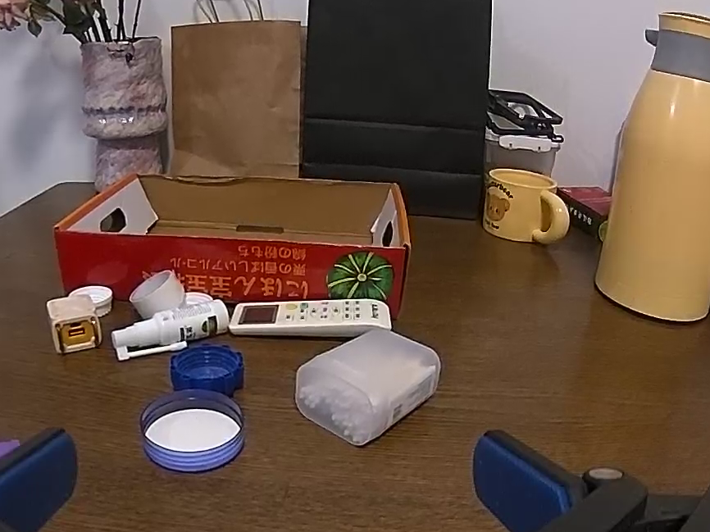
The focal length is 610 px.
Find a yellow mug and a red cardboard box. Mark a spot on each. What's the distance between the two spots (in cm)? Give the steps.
Yellow mug: at (519, 196), depth ≈ 72.4 cm
Red cardboard box: at (136, 240), depth ≈ 53.4 cm
Gap in the image plane ≈ 43.8 cm
Depth gap = 72.4 − 53.4 = 19.0 cm
Straight-line distance = √(gap in the image plane² + depth gap²) = √(43.8² + 19.0²) = 47.7 cm
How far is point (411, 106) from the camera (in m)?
0.784
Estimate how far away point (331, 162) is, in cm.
83.3
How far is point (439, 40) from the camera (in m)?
0.744
